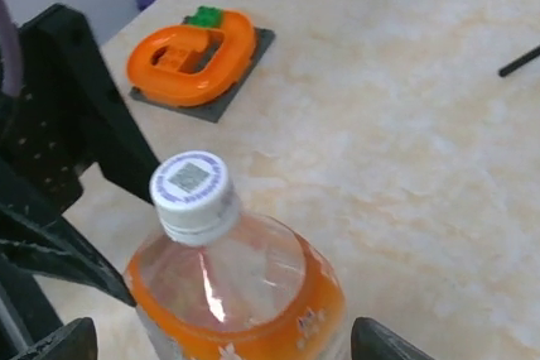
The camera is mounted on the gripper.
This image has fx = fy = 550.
Query: How far is it from the fingertips to the cap in millimetres?
Result: 61 mm in a straight line.
Query: Can you confirm the jaws are lined up with the bottle to within 30 mm?
Result: no
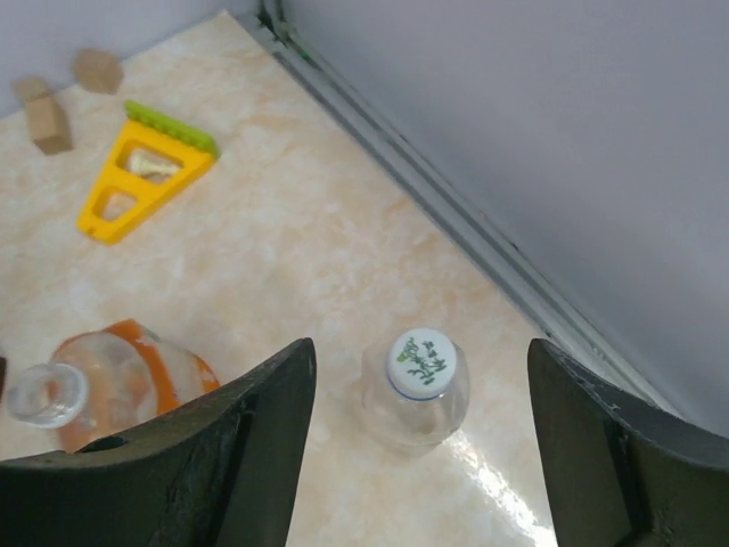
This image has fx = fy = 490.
Query: How far is it from the fingertips to the metal rail at (x=452, y=218) in millimetres?
Result: 376 mm in a straight line.
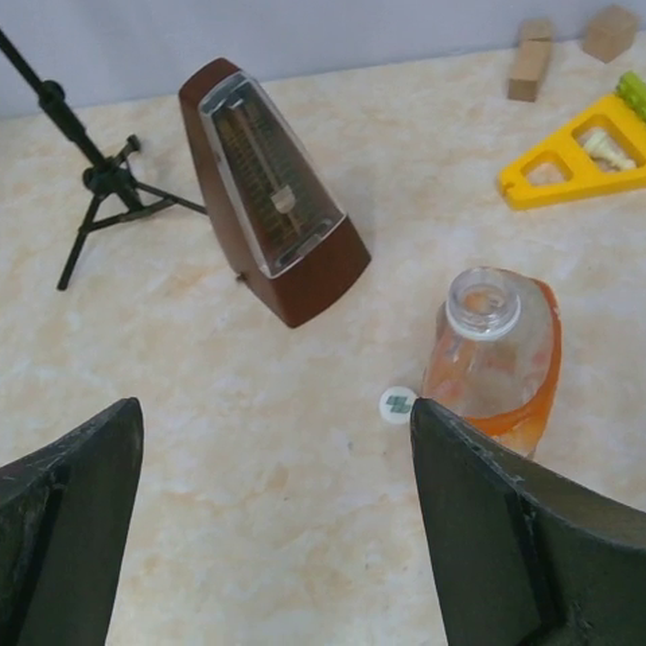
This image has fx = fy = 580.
Query: How far is it from the fingertips to the squat bottle in millimetres?
Result: 137 mm in a straight line.
